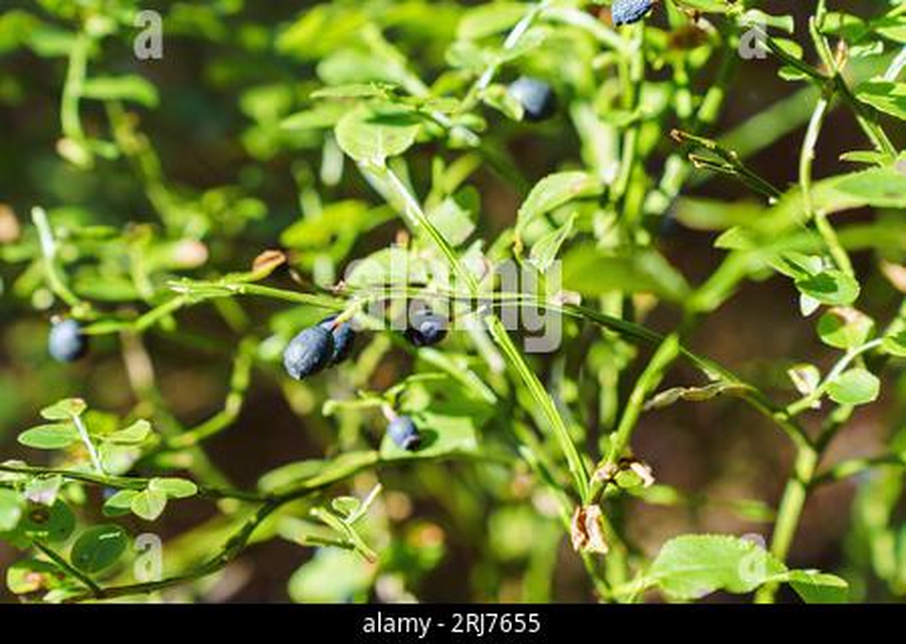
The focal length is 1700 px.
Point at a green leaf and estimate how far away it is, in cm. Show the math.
Pixel: (711, 566)
Edges: (649, 570), (782, 564)
Size in the image = √((782 - 649)² + (570 - 564)²) = 133 px
Real size ≈ 2.0 cm
Distance from the camera = focal length × real size / size in the image = 1700 × 2.0 / 133 = 25.6 cm
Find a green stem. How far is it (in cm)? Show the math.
Pixel: (808, 188)
Edges: (818, 101), (842, 270)
Size in the image = √((842 - 818)² + (270 - 101)²) = 171 px
Real size ≈ 2.6 cm
Distance from the camera = focal length × real size / size in the image = 1700 × 2.6 / 171 = 25.8 cm
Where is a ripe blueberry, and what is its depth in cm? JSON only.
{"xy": [309, 353], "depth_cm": 24.7}
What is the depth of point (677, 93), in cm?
29.2
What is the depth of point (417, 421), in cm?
27.8
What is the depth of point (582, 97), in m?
0.32
